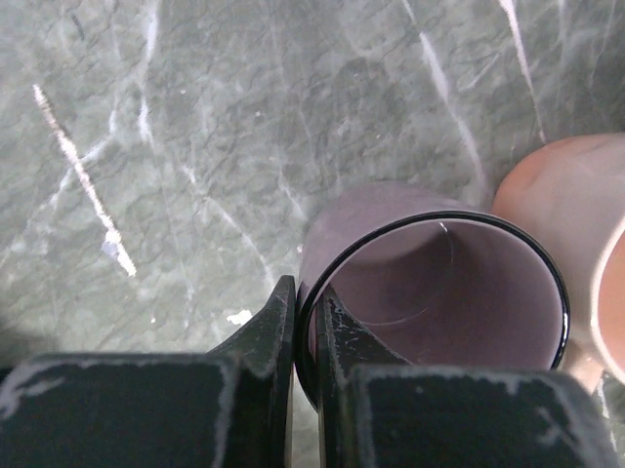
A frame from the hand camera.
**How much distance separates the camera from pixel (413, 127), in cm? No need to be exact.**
19 cm

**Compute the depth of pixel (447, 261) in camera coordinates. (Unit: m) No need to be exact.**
0.20 m

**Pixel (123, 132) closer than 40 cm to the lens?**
yes

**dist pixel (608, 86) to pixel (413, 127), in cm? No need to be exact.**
9 cm

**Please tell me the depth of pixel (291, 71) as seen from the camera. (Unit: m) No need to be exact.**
0.18 m

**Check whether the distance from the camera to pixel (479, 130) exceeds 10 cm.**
yes

